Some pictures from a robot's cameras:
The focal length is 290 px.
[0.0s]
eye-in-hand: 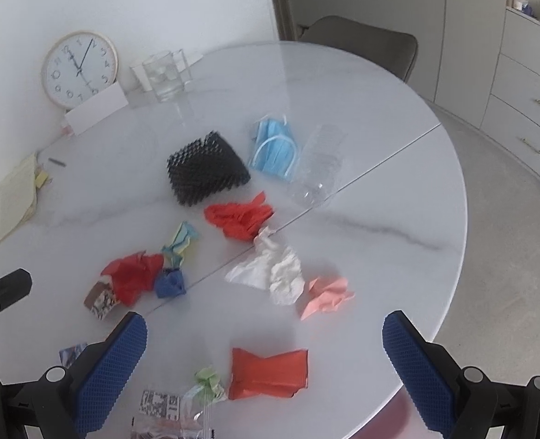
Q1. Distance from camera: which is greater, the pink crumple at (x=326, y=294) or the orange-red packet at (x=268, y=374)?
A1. pink crumple

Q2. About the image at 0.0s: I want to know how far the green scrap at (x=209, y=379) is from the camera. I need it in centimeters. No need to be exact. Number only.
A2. 24

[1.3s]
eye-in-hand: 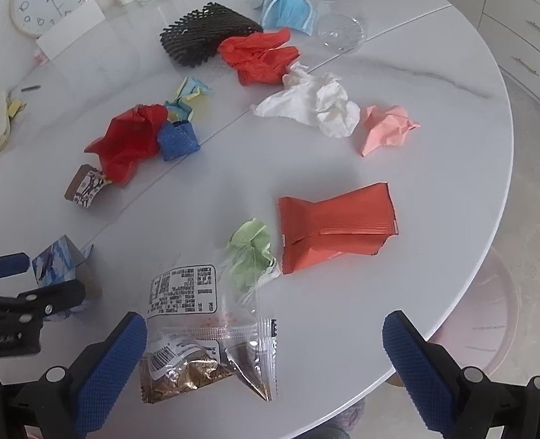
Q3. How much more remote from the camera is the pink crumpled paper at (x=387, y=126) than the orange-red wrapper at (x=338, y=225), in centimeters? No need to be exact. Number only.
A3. 3

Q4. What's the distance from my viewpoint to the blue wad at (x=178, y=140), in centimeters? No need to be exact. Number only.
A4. 23

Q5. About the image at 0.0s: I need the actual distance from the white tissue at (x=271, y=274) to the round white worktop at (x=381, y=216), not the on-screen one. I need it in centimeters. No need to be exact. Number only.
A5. 17

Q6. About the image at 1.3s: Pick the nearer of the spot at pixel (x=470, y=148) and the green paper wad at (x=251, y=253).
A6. green paper wad at (x=251, y=253)

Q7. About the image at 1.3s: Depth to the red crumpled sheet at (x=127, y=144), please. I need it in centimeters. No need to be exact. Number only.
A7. 24

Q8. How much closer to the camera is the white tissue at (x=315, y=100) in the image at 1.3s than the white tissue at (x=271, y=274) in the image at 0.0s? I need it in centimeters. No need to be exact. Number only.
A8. 8

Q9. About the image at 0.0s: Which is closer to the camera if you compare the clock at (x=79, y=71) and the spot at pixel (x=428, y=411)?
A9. spot at pixel (x=428, y=411)

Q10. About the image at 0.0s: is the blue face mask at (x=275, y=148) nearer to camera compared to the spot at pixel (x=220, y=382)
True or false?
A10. false

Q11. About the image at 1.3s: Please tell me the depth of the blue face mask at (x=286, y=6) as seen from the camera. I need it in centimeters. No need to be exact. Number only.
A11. 30

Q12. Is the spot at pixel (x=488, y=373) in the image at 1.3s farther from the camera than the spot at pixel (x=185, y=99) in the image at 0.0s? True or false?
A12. false

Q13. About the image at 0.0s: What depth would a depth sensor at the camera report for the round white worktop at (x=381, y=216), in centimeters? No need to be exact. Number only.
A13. 36

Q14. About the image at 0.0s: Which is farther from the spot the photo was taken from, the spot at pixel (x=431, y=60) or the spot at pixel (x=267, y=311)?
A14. spot at pixel (x=431, y=60)

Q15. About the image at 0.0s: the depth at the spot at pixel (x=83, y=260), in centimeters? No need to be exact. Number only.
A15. 39

